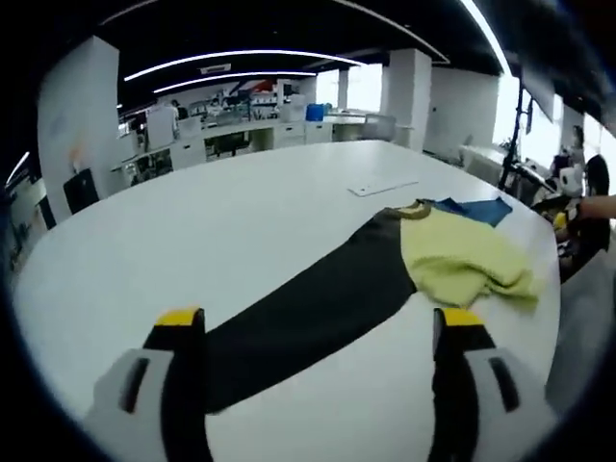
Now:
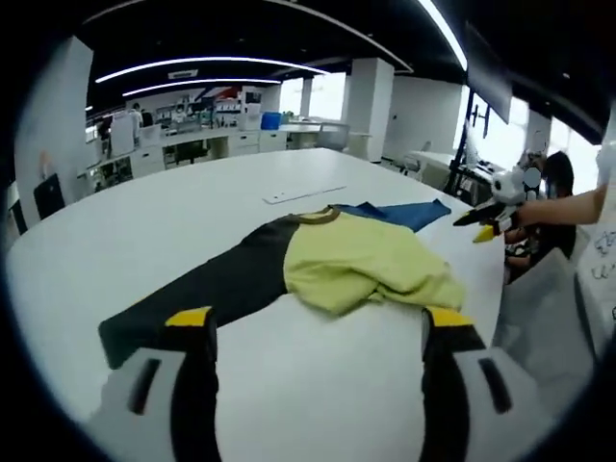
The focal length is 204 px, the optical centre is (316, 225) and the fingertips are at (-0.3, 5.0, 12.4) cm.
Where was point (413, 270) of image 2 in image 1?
[512, 264]
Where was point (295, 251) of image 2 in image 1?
[408, 247]
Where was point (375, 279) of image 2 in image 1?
[486, 274]
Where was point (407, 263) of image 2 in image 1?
[506, 257]
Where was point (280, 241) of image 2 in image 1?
[390, 236]
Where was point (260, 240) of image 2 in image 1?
[370, 235]
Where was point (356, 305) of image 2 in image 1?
[474, 299]
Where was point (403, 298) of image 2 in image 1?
[506, 291]
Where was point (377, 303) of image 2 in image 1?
[486, 296]
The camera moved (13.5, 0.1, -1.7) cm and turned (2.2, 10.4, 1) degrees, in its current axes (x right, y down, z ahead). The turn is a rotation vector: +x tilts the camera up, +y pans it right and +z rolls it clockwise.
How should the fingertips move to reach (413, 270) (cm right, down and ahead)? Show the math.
Match in image 1: (512, 264)
Lens distortion: too large to triangulate
Depth ≈ 29.8 cm
Right of the camera ≈ 15.7 cm
Down from the camera ≈ 7.4 cm
From the fingertips = (right, down, depth) − fingertips = (15.7, 7.4, 29.8) − (-0.3, 5.0, 12.4) = (16.0, 2.4, 17.4) cm
If I closed now, would that point be between the fingertips? no
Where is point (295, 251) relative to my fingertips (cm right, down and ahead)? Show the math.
Match in image 1: (408, 247)
Lens distortion: too large to triangulate
Depth ≈ 35.5 cm
Right of the camera ≈ -3.9 cm
Down from the camera ≈ 4.6 cm
From the fingertips = (right, down, depth) − fingertips = (-3.9, 4.6, 35.5) − (-0.3, 5.0, 12.4) = (-3.6, -0.4, 23.1) cm
If I closed now, would that point be between the fingertips? no
